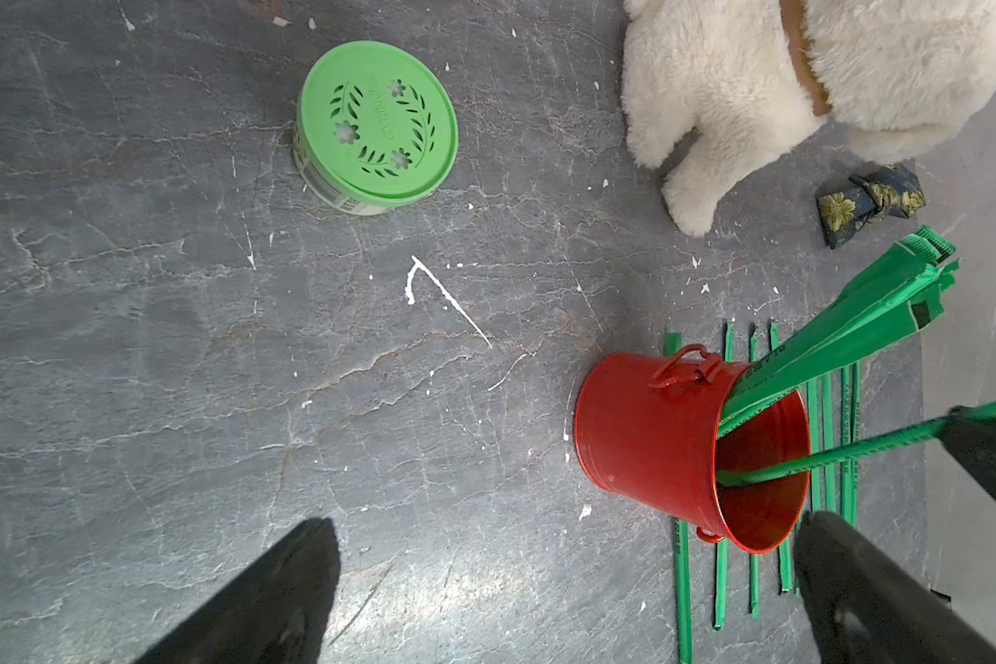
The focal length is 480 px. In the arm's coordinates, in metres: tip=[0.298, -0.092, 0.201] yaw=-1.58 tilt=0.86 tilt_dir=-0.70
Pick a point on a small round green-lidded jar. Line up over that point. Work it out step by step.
Small round green-lidded jar: pixel (376, 112)
Where the gripper would land: (350, 432)
Error right in the image ≈ -0.009 m, after correcting for the viewing angle (in raw pixels, the point is right of the landing spot)
Error up in the image ≈ 0.135 m
Image right, in the arm's axes = (cos(yaw), sin(yaw)) = (cos(-1.58), sin(-1.58)) = (-0.009, -1.000)
Image up, in the arm's axes = (-sin(yaw), cos(yaw)) = (1.000, -0.009)
Move = error right × image right + error up × image up = -0.009 × (-0.009, -1.000) + 0.135 × (1.000, -0.009) = (0.135, 0.008) m
Target = tip + move = (0.298, -0.092) + (0.135, 0.008) = (0.433, -0.084) m
Distance to move = √(0.135² + 0.008²) = 0.135 m
Lined up before the move (within 0.02 m)? 0.135 ≥ 0.02, so no
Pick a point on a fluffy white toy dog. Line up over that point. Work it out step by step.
Fluffy white toy dog: pixel (889, 47)
Where the gripper would land: (350, 432)
Error right in the image ≈ 0.226 m
Error up in the image ≈ 0.192 m
Image right, in the arm's axes = (cos(yaw), sin(yaw)) = (cos(-1.58), sin(-1.58)) = (-0.009, -1.000)
Image up, in the arm's axes = (-sin(yaw), cos(yaw)) = (1.000, -0.009)
Move = error right × image right + error up × image up = 0.226 × (-0.009, -1.000) + 0.192 × (1.000, -0.009) = (0.190, -0.228) m
Target = tip + move = (0.298, -0.092) + (0.190, -0.228) = (0.488, -0.320) m
Distance to move = √(0.190² + (-0.228)²) = 0.297 m
Lined up before the move (within 0.02 m)? 0.297 ≥ 0.02, so no
